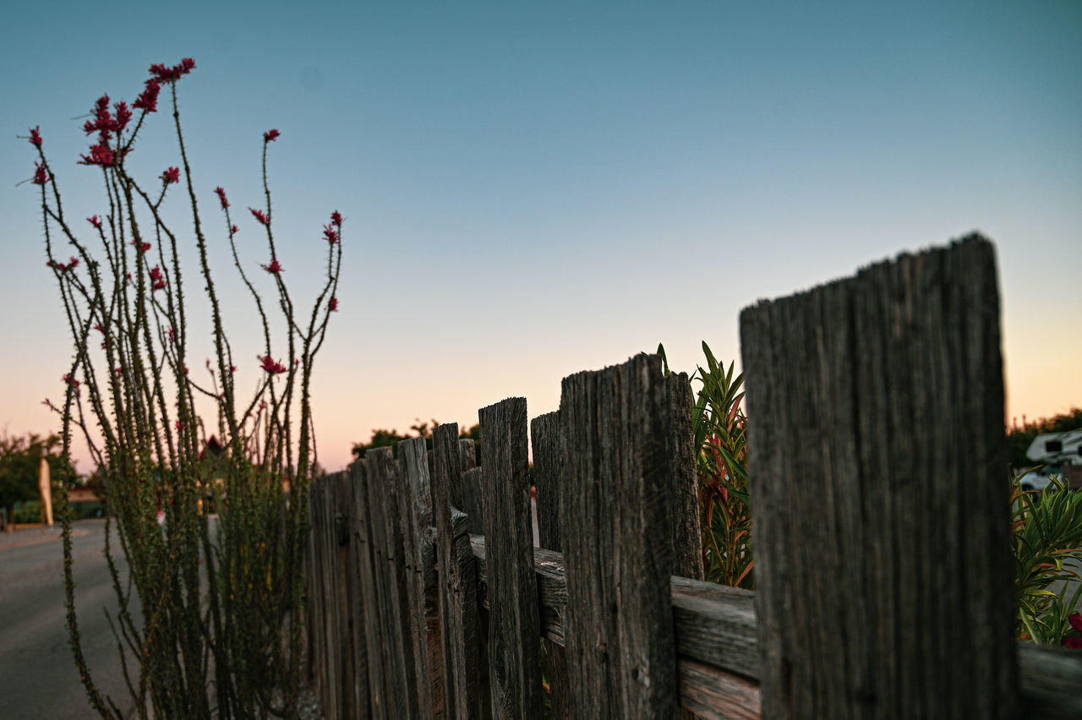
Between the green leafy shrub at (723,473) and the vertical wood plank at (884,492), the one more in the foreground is the vertical wood plank.
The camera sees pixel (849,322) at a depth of 47 centimeters.
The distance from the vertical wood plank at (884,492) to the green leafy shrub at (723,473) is 63 centimeters.
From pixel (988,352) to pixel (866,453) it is 8 centimeters.
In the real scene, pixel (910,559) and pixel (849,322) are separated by 13 centimeters, point to point.
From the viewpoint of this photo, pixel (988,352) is 44 centimeters away.
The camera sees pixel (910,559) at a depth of 46 centimeters.
